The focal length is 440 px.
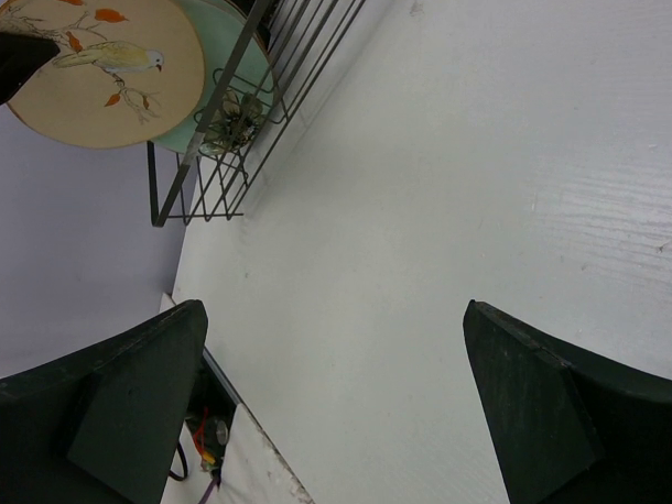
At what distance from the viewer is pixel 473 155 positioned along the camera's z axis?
0.295 metres

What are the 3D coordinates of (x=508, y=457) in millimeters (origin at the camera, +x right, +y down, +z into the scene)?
(44, 52, 111)

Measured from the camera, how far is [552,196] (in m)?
0.246

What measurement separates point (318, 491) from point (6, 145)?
65.4 centimetres

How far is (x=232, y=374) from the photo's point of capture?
1.808 feet

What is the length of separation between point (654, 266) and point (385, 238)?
0.188 metres

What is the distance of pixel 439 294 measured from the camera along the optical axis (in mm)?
303

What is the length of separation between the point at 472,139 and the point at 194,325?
0.766 feet

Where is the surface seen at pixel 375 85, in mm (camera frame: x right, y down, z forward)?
(35, -151, 391)

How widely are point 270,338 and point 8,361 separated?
1.757 ft

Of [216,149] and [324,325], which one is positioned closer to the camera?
[324,325]

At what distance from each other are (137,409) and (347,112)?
0.368 metres

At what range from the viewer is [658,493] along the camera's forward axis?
0.063 metres

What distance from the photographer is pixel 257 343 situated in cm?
51.0

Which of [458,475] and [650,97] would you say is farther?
[458,475]

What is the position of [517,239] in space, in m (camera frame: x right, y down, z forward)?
(0.109, -0.008, 0.260)

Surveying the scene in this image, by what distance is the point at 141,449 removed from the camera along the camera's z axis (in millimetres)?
101

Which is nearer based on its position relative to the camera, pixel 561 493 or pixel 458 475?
pixel 561 493

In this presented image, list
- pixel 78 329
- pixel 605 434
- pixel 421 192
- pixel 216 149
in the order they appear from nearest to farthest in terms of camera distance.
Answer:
1. pixel 605 434
2. pixel 421 192
3. pixel 216 149
4. pixel 78 329

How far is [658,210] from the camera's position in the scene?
0.669 ft

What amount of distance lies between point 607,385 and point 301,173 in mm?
425

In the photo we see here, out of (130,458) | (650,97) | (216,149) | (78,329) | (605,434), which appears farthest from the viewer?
(78,329)

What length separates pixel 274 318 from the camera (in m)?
0.483
